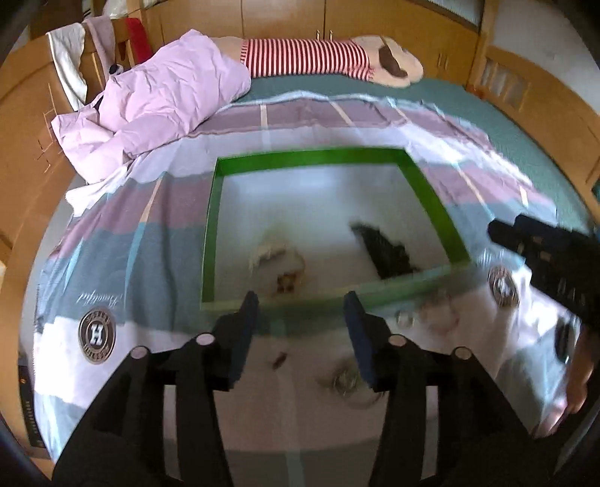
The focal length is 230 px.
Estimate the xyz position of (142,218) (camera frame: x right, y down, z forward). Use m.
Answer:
(-0.249, -0.032, 0.303)

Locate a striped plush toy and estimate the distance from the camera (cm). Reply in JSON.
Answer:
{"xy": [319, 62], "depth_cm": 73.0}

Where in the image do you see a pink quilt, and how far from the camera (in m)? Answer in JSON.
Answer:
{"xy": [165, 96], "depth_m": 0.400}

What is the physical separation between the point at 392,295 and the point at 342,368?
3.69 inches

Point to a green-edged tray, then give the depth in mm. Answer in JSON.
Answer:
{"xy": [212, 240], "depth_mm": 239}

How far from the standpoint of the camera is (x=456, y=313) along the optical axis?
0.240 m

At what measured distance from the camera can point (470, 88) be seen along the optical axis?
978 millimetres

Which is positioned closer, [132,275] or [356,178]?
[132,275]

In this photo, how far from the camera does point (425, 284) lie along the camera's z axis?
219mm

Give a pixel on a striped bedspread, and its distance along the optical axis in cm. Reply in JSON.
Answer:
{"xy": [113, 240], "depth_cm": 29.0}

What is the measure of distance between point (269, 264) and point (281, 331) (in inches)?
3.26

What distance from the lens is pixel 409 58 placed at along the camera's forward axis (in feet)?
2.354

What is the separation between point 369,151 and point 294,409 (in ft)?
1.139

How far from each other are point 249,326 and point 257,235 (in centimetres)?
22.6

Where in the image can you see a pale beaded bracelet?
(279,262)

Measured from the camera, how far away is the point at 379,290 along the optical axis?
20.0 centimetres

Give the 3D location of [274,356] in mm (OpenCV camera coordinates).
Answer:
(-27, 124, 220)

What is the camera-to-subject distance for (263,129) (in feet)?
1.574

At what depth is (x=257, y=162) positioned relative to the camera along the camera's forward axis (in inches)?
12.08

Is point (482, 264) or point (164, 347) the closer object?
point (164, 347)

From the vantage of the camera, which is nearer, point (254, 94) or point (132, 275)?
point (132, 275)

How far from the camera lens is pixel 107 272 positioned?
0.854 feet
